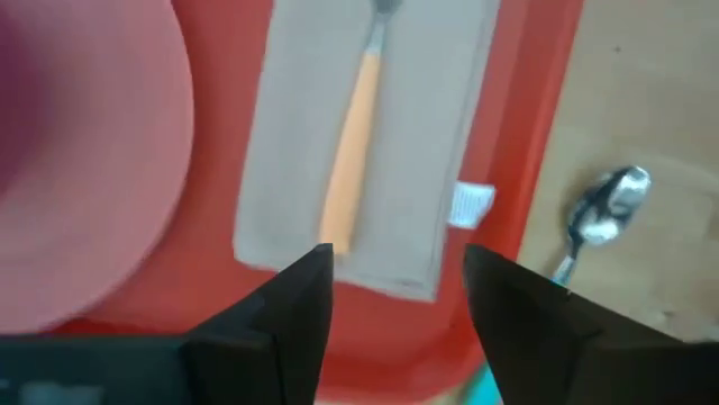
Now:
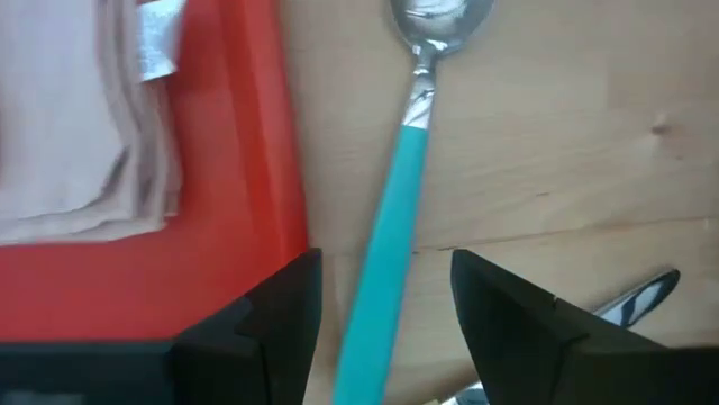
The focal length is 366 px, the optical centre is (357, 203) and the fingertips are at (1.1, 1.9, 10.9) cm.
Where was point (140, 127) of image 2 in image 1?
[444, 249]
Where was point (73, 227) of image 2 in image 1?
[386, 287]
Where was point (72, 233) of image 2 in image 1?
[382, 288]
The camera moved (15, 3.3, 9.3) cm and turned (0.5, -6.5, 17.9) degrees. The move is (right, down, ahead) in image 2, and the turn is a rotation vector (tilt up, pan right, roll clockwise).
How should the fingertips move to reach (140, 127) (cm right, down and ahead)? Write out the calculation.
Same point in image 1: (444, 249)
Lens distortion: small
With the camera's turn undone = (444, 249) rotated by (-0.5, 6.5, -17.9) degrees = (500, 217)
Disparity in x = 500 − 140 = 360 px
Pixels from centre = 500 − 357 = 143 px
Depth = (focal length × move right − pixels from centre × move ahead) ÷ disparity = (366 × 15 − 143 × 9.3) ÷ 360 = (5490 − 1329.9) ÷ 360 = 4160.1 ÷ 360 = 11.6 cm
Right of the camera = (x − centre x) × depth ÷ focal length = (140 − 357) × 11.6 ÷ 366 = -6.9 cm
Down from the camera = (y − centre y) × depth ÷ focal length = (127 − 203) × 11.6 ÷ 366 = -2.4 cm
From the fingertips = (right, down, depth) − fingertips = (-6.9, -2.4, 11.6) − (1.1, 1.9, 10.9) = (-8.0, -4.3, 0.7) cm
Between the fingers? no
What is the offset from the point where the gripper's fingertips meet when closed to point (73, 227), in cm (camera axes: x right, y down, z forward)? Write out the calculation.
Same point in image 1: (386, 287)
Lens distortion: small
With the camera's turn undone = (386, 287) rotated by (-0.5, 6.5, -17.9) degrees = (453, 272)
Disparity in x = 453 − 73 = 380 px
Pixels from centre = 453 − 357 = 96 px
Depth = (focal length × move right − pixels from centre × move ahead) ÷ disparity = (366 × 15 − 96 × 9.3) ÷ 380 = (5490 − 892.8) ÷ 380 = 4597.2 ÷ 380 = 12.1 cm
Right of the camera = (x − centre x) × depth ÷ focal length = (73 − 357) × 12.1 ÷ 366 = -9.4 cm
Down from the camera = (y − centre y) × depth ÷ focal length = (227 − 203) × 12.1 ÷ 366 = 0.8 cm
From the fingertips = (right, down, depth) − fingertips = (-9.4, 0.8, 12.1) − (1.1, 1.9, 10.9) = (-10.5, -1.1, 1.2) cm
Between the fingers? no
